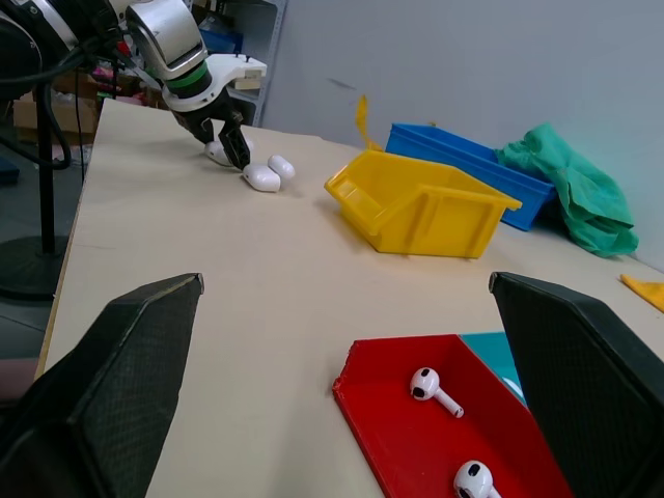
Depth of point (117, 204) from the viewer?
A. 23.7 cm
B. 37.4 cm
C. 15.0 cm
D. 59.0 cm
B. 37.4 cm
